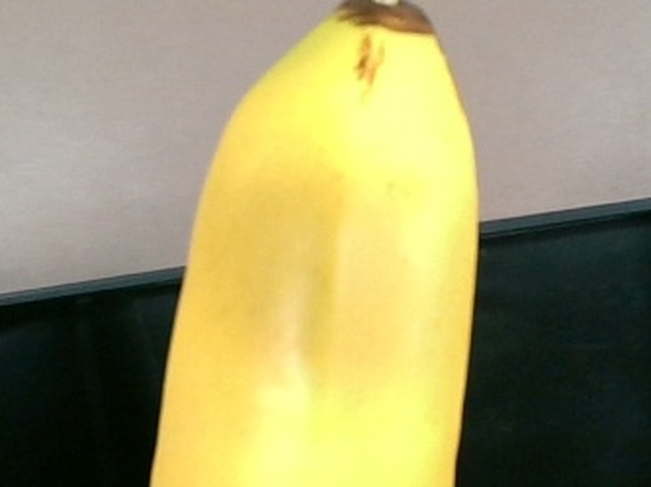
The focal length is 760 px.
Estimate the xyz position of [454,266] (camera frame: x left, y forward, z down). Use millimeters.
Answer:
(-18, 105, 3)

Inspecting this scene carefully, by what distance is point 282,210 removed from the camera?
103 mm

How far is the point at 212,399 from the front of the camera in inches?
4.16

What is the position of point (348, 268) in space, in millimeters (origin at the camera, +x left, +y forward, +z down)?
(-3, 99, 3)

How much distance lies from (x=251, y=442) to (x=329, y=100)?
0.048 m

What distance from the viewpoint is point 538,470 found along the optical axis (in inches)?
13.93

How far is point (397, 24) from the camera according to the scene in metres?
0.112

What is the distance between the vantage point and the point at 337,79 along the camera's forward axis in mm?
107

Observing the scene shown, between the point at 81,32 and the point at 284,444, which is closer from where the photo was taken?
the point at 284,444

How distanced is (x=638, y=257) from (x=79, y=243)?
265 millimetres

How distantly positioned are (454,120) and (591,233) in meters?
0.258

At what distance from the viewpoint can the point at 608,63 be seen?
34.1 centimetres

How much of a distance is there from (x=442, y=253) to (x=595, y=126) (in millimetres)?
269

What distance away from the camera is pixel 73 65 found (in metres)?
0.365

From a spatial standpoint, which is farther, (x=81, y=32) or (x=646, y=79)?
(x=81, y=32)

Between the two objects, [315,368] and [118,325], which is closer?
[315,368]

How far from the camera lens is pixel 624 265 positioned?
34.5 centimetres

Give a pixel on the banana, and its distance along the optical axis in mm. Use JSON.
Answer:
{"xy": [317, 392], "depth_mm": 99}
